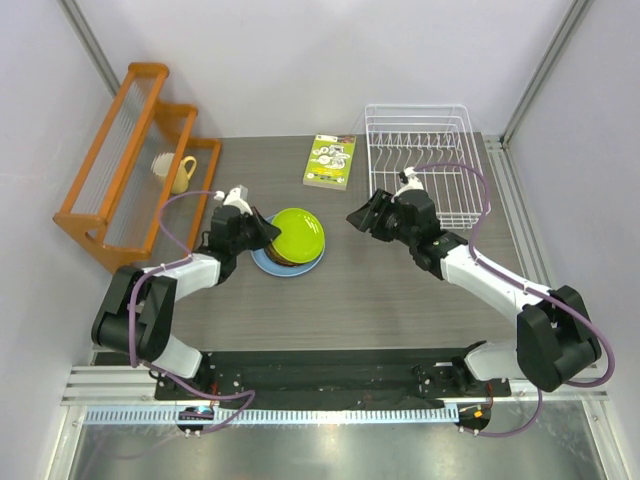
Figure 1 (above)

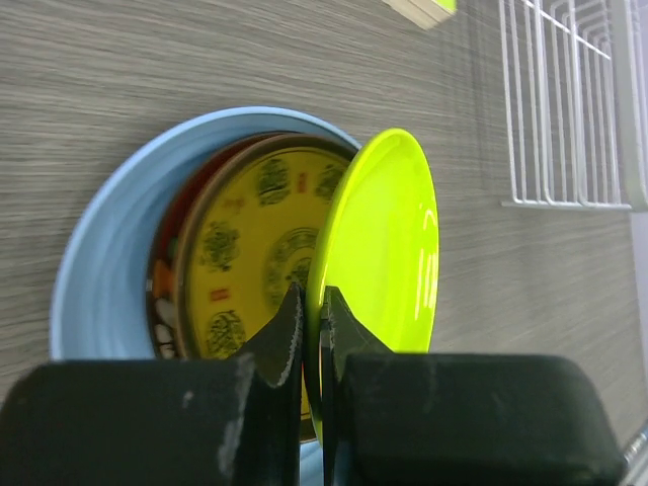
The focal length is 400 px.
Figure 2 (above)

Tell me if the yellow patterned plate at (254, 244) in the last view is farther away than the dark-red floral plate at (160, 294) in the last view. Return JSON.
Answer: {"value": true}
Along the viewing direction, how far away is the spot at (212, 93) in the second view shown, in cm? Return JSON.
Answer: {"value_cm": 20.5}
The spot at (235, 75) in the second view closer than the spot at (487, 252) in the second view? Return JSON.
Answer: {"value": true}
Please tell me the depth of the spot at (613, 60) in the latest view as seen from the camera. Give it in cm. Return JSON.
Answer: {"value_cm": 57.5}
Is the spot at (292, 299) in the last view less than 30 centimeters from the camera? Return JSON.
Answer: {"value": true}
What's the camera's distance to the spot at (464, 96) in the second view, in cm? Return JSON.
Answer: {"value_cm": 34.2}
